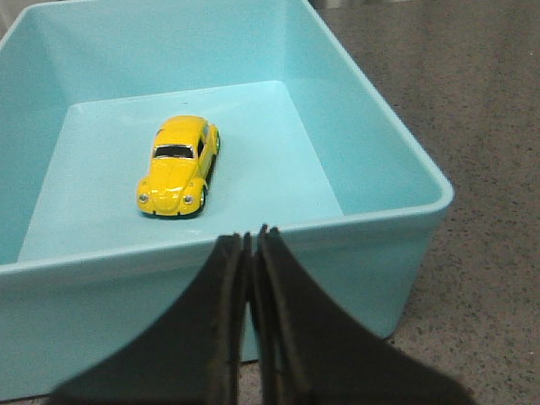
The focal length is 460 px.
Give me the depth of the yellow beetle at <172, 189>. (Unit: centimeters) The yellow beetle at <172, 189> sits about 31.9 cm away.
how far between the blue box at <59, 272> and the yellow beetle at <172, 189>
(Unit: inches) Somewhere around 5.8 in.
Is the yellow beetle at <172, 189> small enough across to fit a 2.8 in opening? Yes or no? yes
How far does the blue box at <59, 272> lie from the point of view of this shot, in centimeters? It's about 17.4 cm away.
